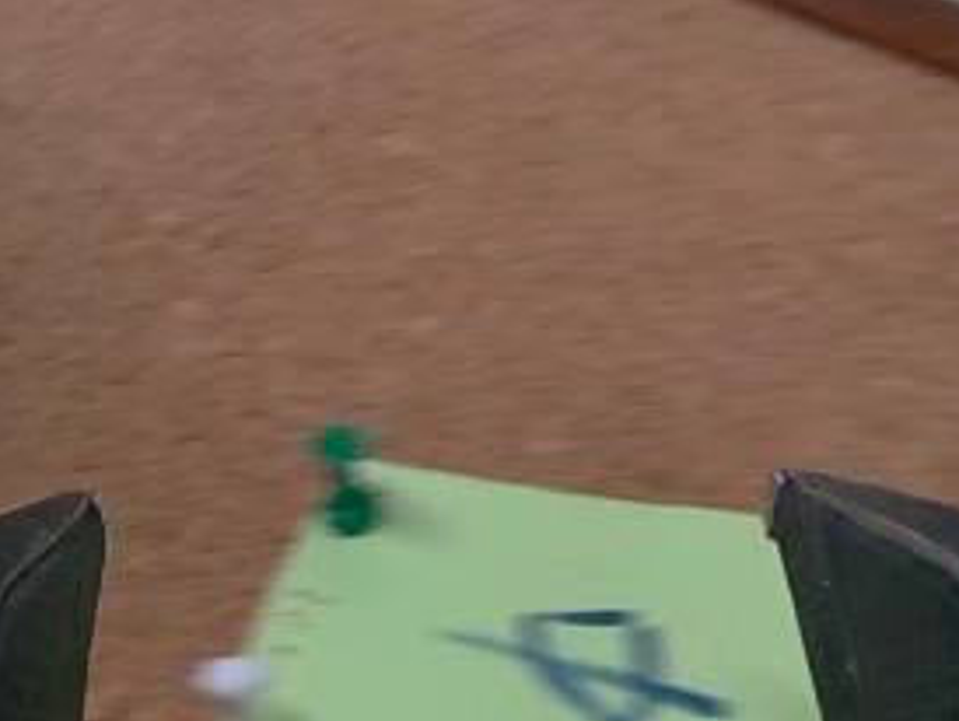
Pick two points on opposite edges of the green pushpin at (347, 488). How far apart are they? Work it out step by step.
Actual size ≈ 1.4 cm
Edge pixels: (337, 424), (355, 535)
Apparent size = √((355 − 337)² + (535 − 424)²) = 112 px
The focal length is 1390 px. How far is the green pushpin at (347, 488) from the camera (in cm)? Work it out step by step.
Depth = focal length × actual size / apparent size = 1390 × 1.4 / 112 = 17.4 cm
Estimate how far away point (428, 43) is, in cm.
25.1
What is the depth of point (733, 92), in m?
0.224
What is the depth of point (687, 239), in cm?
19.9
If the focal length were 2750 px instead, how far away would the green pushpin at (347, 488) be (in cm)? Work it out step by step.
Depth = focal length × actual size / apparent size = 2750 × 1.4 / 112 = 34.4 cm
